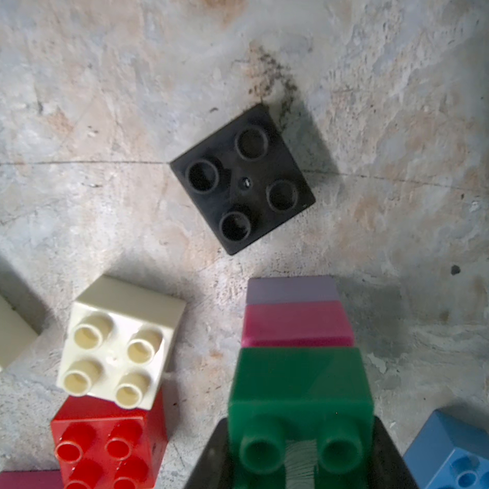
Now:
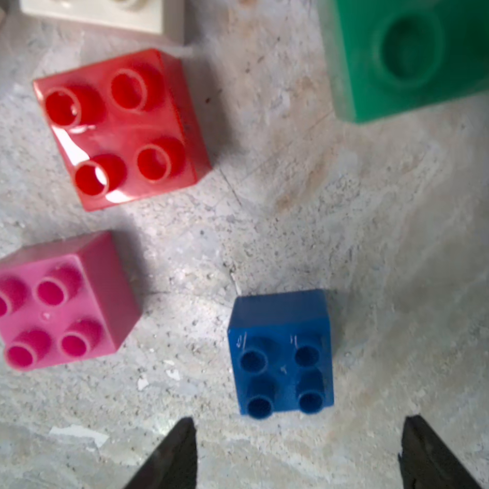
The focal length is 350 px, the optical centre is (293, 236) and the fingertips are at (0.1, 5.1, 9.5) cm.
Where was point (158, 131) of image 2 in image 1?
[133, 459]
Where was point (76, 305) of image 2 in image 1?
out of view
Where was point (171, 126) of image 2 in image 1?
[142, 453]
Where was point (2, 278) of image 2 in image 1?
out of view
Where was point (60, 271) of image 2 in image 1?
out of view
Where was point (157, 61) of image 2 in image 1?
[142, 420]
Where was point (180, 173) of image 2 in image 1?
[142, 484]
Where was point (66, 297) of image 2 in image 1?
out of view
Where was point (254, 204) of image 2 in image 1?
[193, 466]
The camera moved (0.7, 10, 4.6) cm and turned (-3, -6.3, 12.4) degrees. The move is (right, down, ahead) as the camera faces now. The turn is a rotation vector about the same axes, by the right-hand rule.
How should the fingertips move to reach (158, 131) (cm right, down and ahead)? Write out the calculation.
Same point in image 1: (133, 459)
Lens distortion: small, but non-square pixels can throw off triangulation
Depth ≈ 8.6 cm
Right of the camera ≈ -3.3 cm
Down from the camera ≈ -2.4 cm
From the fingertips = (right, down, depth) - fingertips = (-3.3, -2.4, 8.6) - (0.1, 5.1, 9.5) = (-3.4, -7.5, -0.9) cm
Between the fingers? no
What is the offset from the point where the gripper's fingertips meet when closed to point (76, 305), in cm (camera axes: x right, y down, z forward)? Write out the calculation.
Same point in image 1: out of view, so can't triangulate
Depth ≈ 10.0 cm
Right of the camera ≈ -6.2 cm
Down from the camera ≈ 1.8 cm
From the fingertips = (right, down, depth) - fingertips = (-6.2, 1.8, 10.0) - (0.1, 5.1, 9.5) = (-6.3, -3.3, 0.5) cm
Between the fingers? no
